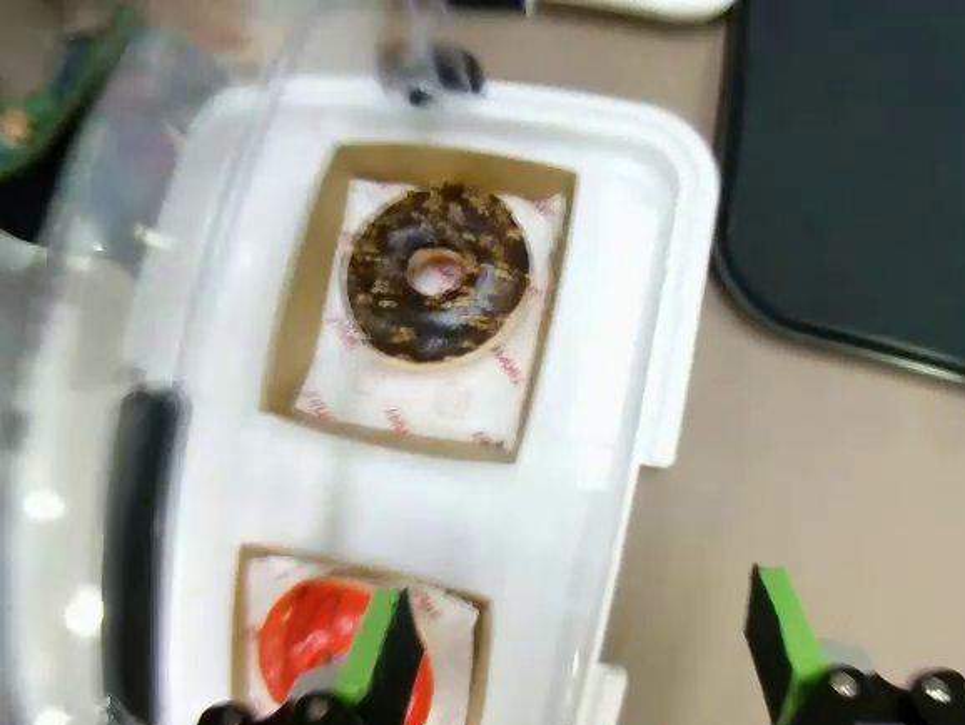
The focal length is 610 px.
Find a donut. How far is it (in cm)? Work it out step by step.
Pixel: (451, 229)
Endpoints: (358, 325), (516, 224)
Apparent size = sqrt((516 - 358)**2 + (325 - 224)**2) = 188 px
Physical size ~ 8.9 cm
Depth = focal length * physical size / apparent size = 610 * 8.9 / 188 = 28.9 cm
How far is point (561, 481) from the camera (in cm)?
30.2
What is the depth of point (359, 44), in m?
0.33
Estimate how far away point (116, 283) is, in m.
0.29
